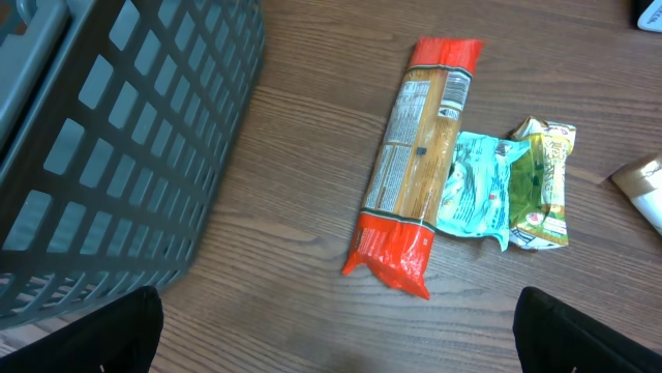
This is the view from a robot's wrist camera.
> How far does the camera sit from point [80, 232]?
Estimated at 0.180 m.
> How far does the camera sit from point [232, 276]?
Estimated at 0.364 m.
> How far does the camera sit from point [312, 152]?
Estimated at 0.401 m.
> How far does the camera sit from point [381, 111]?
Estimated at 0.412 m.
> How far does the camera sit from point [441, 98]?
Estimated at 0.361 m.
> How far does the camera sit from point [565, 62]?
Estimated at 0.418 m.
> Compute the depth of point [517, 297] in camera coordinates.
Close to 0.342 m.
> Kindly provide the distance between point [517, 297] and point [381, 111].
roughly 0.254 m
